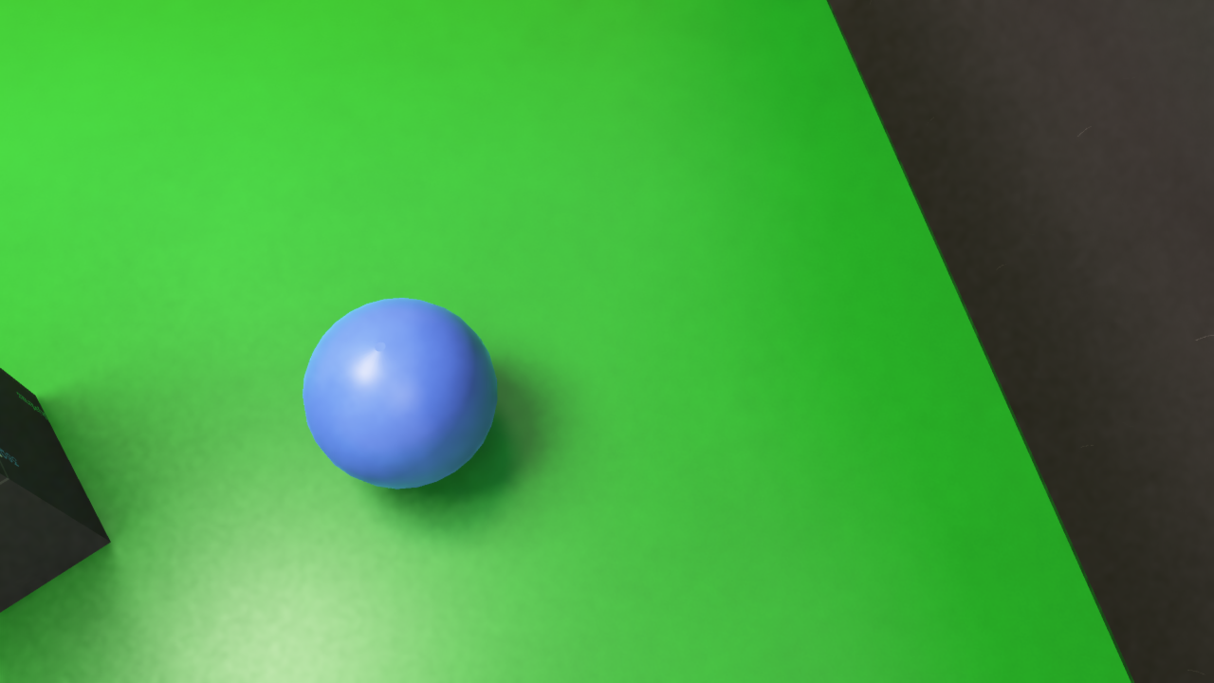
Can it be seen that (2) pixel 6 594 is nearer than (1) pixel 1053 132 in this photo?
Yes

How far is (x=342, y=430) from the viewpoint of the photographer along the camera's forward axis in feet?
0.836

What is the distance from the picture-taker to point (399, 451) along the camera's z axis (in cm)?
25.6

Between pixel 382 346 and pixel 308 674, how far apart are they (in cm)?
9.8

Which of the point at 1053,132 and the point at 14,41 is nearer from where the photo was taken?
the point at 14,41

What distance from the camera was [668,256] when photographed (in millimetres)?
336

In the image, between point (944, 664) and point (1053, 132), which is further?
point (1053, 132)

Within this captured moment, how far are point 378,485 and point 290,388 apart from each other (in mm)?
64

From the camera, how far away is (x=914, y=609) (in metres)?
0.273

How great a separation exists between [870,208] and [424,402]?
0.185 m

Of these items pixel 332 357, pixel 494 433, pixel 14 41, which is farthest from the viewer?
pixel 14 41

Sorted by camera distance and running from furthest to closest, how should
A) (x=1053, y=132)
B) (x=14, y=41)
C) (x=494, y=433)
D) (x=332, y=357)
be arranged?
(x=1053, y=132) > (x=14, y=41) > (x=494, y=433) > (x=332, y=357)

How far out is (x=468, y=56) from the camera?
38.7 cm

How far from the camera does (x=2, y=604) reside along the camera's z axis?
0.275 metres

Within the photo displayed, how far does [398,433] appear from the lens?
0.831ft

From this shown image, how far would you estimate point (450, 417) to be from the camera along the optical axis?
25.8cm

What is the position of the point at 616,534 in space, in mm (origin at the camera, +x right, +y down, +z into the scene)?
(3, 59, 286)

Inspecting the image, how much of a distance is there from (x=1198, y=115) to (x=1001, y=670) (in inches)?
8.84

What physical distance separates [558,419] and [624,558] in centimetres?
5.1

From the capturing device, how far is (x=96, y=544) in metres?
0.284

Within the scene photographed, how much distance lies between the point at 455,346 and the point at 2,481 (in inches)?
4.74

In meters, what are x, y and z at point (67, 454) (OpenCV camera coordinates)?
(-0.176, 0.037, 0.303)

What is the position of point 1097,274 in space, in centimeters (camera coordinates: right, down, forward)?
(22.5, -3.1, 42.6)
